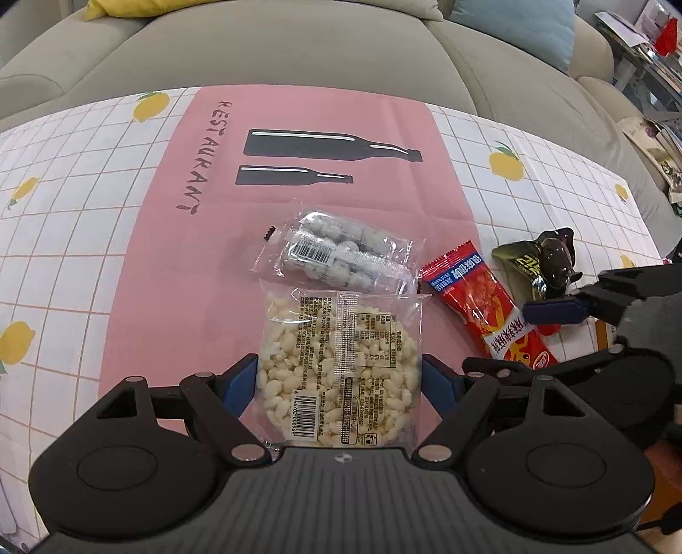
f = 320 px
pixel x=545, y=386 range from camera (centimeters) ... 8.1
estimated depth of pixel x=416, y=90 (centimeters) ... 38.4
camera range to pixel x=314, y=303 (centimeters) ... 14.3
